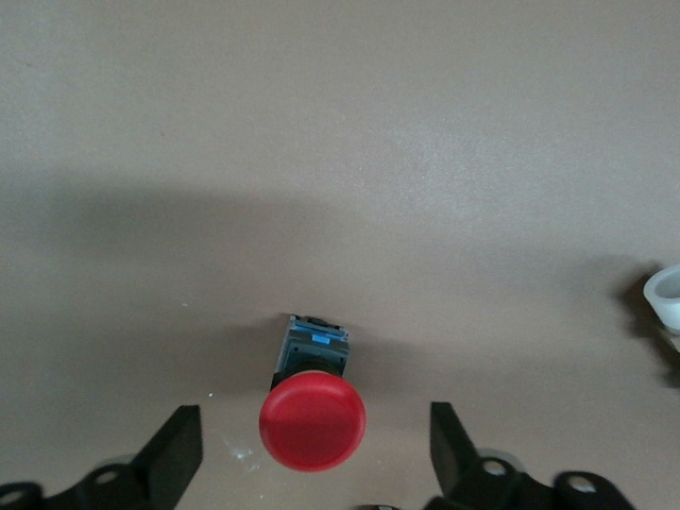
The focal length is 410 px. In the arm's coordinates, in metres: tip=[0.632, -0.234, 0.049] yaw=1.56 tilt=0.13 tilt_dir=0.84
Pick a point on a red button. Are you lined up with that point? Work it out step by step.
Red button: at (313, 418)
Where the gripper would land: (317, 415)
Offset right in the image ≈ -0.002 m
Offset up in the image ≈ 0.011 m
Image right, in the arm's axes = (cos(yaw), sin(yaw)) = (cos(1.56), sin(1.56)) = (0.011, 1.000)
Image up, in the arm's axes = (-sin(yaw), cos(yaw)) = (-1.000, 0.011)
Move = offset right × image right + offset up × image up = -0.002 × (0.011, 1.000) + 0.011 × (-1.000, 0.011) = (-0.011, -0.002) m
Target = tip + move = (0.632, -0.234) + (-0.011, -0.002) = (0.621, -0.236) m
Length of the move = √((-0.011)² + (-0.002)²) = 0.011 m
Lined up (within 0.02 m)? 0.011 < 0.02, so yes
